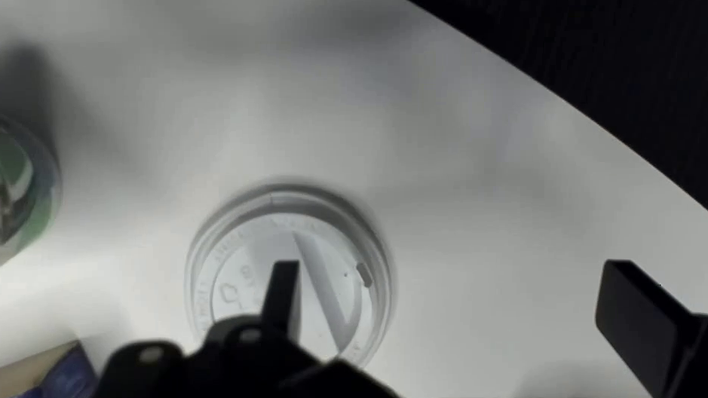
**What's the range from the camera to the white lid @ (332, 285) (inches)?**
About 9.4 inches

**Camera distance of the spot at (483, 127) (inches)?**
About 9.5 inches

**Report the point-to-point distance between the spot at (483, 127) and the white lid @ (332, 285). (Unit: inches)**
About 3.7 inches

